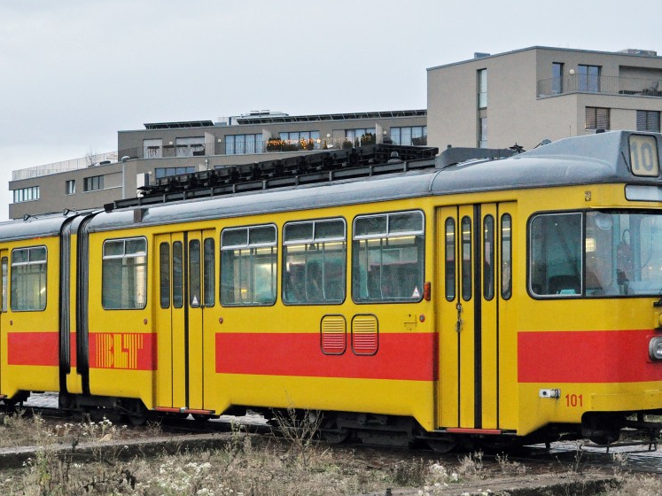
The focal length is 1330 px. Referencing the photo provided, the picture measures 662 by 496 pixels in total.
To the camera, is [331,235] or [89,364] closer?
[331,235]

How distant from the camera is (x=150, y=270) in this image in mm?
17627

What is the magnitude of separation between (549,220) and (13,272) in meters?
10.6

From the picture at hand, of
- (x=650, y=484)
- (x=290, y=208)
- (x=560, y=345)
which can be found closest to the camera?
(x=650, y=484)

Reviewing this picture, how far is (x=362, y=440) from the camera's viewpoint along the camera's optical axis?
15.1m

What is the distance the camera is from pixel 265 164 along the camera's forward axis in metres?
17.0

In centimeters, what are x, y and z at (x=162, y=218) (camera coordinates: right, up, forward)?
(-223, 39, 1756)

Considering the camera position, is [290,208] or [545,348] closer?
[545,348]

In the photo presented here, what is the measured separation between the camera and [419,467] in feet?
41.0

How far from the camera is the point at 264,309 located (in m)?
15.6

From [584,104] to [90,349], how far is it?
57480mm

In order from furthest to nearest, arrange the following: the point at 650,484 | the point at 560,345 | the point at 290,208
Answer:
1. the point at 290,208
2. the point at 560,345
3. the point at 650,484

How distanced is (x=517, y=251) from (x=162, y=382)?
6.37m

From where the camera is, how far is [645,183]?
12825 mm

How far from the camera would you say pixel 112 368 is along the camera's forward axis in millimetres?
18262

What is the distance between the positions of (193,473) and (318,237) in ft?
21.5

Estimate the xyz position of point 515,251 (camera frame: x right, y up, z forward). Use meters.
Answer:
(1.76, -0.04, 12.81)

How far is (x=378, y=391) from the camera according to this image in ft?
46.1

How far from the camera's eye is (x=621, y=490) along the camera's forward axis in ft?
31.1

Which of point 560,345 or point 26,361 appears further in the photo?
point 26,361

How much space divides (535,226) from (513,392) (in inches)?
62.9

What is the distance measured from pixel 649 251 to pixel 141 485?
19.0ft

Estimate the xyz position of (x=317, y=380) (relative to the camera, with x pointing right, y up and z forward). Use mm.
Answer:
(-150, -1481, 14893)
